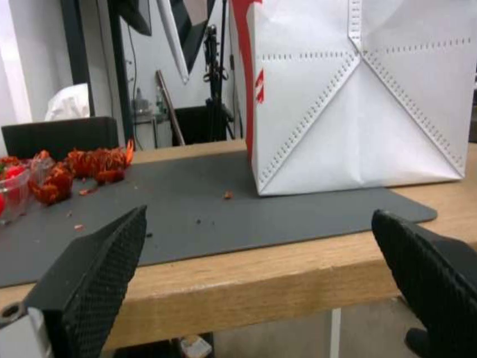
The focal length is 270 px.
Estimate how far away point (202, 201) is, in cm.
28.0
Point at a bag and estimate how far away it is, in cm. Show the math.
Position in the image: (358, 95)
Opposite edges: (253, 98), (472, 98)
Span in the image = 472 − 253 = 219 px
Real span ≈ 19.8 cm
Distance from the camera = focal length × real span ÷ span in the image = 270 × 19.8 ÷ 219 = 24.4 cm
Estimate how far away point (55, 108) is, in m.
0.69
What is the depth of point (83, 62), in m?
0.83
